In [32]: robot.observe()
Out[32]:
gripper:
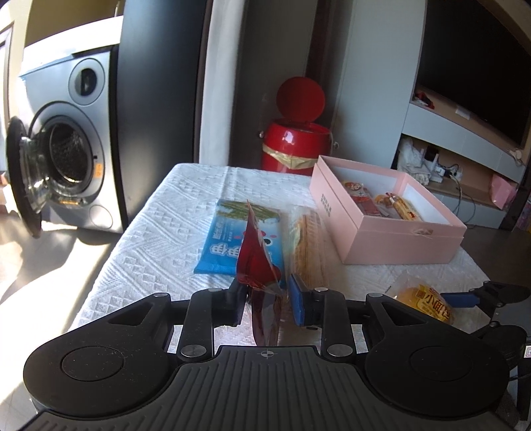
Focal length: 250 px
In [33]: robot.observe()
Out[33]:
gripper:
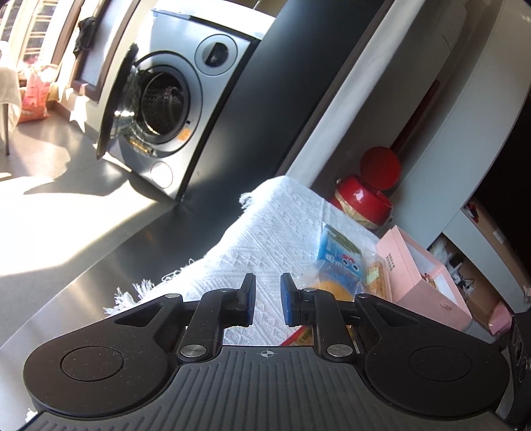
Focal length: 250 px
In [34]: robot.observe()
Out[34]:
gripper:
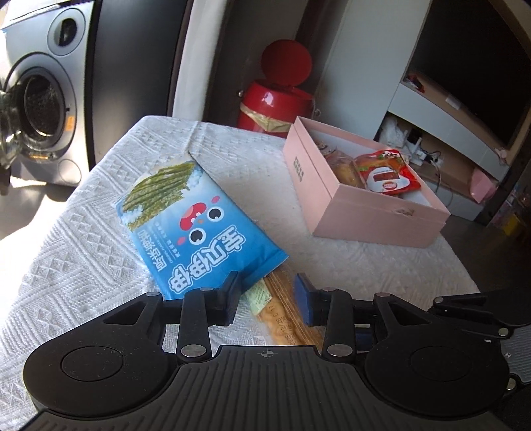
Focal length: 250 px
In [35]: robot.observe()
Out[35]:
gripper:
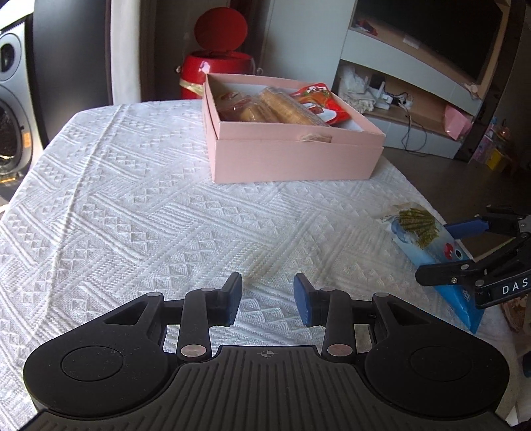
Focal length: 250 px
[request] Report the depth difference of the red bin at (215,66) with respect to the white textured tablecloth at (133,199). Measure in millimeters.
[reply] 423 mm
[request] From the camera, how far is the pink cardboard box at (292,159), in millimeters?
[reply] 247 mm
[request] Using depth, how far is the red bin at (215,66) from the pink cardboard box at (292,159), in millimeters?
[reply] 583 mm
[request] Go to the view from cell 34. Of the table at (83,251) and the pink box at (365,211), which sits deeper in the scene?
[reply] the pink box
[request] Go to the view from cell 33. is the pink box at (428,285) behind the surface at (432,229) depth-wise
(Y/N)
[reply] N
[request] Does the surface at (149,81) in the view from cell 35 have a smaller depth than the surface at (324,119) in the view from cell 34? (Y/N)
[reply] Y
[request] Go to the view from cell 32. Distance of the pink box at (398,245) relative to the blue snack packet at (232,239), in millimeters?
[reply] 198 mm
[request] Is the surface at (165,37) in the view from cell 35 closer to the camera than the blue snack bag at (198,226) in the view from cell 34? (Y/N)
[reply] N
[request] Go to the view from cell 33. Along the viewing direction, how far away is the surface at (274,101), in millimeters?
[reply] 847 mm
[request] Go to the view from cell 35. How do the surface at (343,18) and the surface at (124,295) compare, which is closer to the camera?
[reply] the surface at (124,295)
